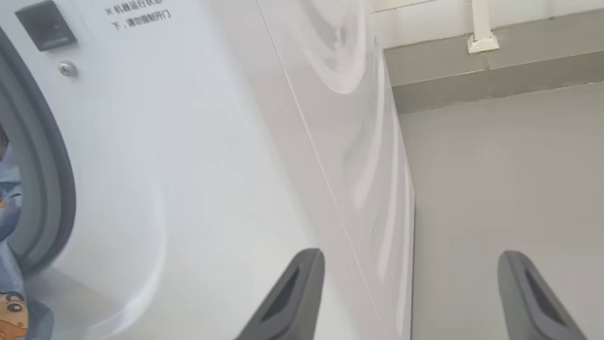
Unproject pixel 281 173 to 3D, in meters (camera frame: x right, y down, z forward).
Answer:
(-0.011, 0.002, 0.249)

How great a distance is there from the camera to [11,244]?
36.5 centimetres

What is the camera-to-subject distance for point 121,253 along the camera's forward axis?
0.342 m

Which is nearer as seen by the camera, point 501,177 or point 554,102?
point 501,177

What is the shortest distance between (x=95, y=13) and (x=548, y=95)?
2.853 ft

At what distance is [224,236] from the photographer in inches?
11.20

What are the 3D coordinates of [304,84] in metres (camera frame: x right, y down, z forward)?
(0.002, -0.055, 0.290)

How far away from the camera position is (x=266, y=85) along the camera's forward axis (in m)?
0.239

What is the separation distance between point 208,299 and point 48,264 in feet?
0.452

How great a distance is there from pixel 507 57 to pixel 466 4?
158mm

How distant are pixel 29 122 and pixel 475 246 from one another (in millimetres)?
531

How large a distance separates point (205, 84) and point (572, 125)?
752 mm

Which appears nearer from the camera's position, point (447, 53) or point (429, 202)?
point (429, 202)

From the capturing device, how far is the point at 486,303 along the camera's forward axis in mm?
515

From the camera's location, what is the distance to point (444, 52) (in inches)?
38.97

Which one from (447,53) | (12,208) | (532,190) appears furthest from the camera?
(447,53)

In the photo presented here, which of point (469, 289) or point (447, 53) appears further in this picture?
point (447, 53)

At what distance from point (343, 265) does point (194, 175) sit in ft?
0.397

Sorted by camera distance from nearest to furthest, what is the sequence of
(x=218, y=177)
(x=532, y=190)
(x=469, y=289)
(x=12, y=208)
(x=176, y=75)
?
(x=176, y=75)
(x=218, y=177)
(x=12, y=208)
(x=469, y=289)
(x=532, y=190)

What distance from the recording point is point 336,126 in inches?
13.51

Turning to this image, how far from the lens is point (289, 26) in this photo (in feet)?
0.920

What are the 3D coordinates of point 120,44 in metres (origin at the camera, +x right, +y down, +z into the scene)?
(-0.081, -0.057, 0.222)

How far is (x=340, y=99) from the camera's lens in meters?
0.363
